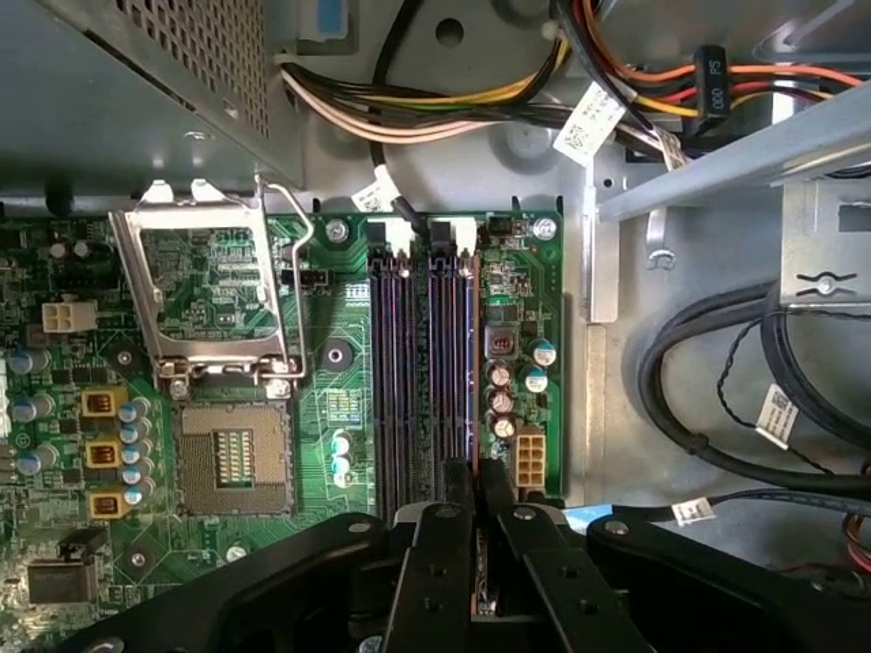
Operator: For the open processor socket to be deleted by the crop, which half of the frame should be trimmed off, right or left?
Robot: left
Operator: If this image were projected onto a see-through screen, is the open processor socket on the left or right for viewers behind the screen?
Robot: right
